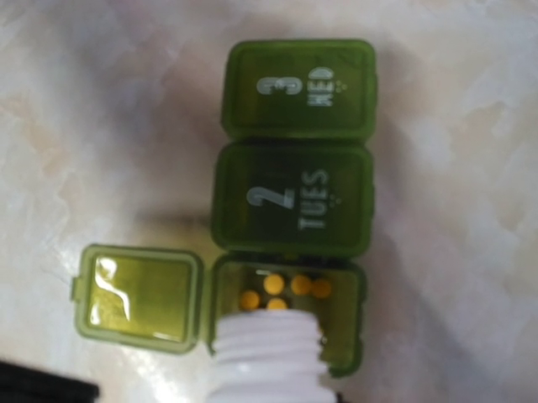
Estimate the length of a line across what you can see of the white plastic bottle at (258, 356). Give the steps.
True size ≈ 2.1 cm
Endpoints: (215, 356), (318, 356)
Size in the image = 318 - 215 = 103 px
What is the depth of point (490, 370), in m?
0.110
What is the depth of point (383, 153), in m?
0.127
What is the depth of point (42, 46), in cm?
16.4
